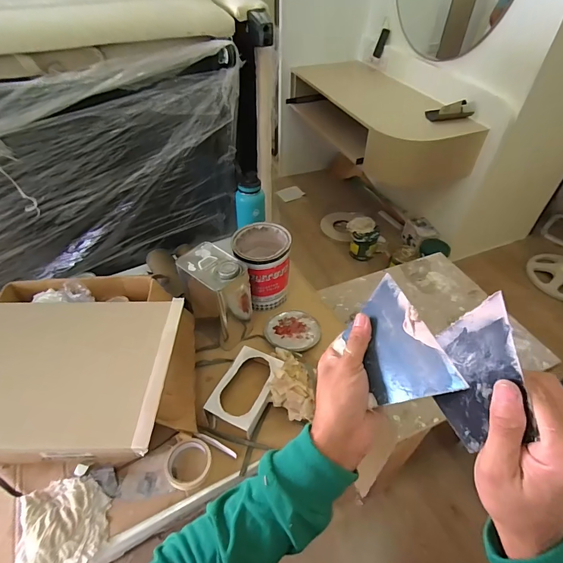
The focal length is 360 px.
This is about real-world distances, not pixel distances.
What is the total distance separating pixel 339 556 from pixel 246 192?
4.323 feet

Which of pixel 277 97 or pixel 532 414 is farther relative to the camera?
pixel 277 97

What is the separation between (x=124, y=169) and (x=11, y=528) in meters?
0.83

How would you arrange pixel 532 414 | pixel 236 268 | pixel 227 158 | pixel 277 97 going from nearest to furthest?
pixel 532 414 → pixel 236 268 → pixel 227 158 → pixel 277 97

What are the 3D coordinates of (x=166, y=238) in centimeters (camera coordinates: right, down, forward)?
(-35.8, -13.3, 111.2)

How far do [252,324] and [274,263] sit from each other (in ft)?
0.61

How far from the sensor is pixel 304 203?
2799 mm

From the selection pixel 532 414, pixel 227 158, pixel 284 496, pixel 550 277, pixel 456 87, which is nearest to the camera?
pixel 532 414

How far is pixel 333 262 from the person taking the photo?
2536mm

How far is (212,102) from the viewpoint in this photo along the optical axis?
91.6 centimetres

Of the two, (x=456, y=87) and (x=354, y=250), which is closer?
(x=456, y=87)

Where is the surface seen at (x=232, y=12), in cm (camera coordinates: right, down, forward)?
(-11.5, -63.9, 84.7)

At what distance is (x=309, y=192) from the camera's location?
2766mm

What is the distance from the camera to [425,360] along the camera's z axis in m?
0.34

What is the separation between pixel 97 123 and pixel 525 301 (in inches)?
93.29

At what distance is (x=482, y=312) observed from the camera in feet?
0.92

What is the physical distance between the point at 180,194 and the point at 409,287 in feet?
2.76

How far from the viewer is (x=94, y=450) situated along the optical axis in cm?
76.1

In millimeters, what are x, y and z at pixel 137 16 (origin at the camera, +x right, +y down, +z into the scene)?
(-312, -576, 774)

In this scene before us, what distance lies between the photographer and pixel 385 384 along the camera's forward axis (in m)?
0.36

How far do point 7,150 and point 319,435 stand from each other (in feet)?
3.09

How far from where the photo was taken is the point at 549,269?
2173 mm

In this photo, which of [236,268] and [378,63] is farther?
[378,63]
